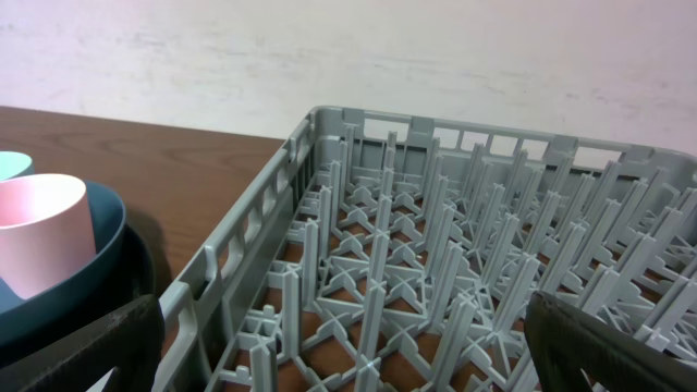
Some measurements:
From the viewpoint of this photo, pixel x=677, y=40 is 485 mm away.
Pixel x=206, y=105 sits 610 mm from the camera.
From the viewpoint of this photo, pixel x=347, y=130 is 470 mm away.
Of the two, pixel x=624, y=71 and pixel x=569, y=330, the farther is pixel x=624, y=71.
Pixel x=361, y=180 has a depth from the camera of 493 mm.
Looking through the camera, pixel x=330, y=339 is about 280 mm away.
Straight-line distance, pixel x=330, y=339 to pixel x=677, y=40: 609 mm.
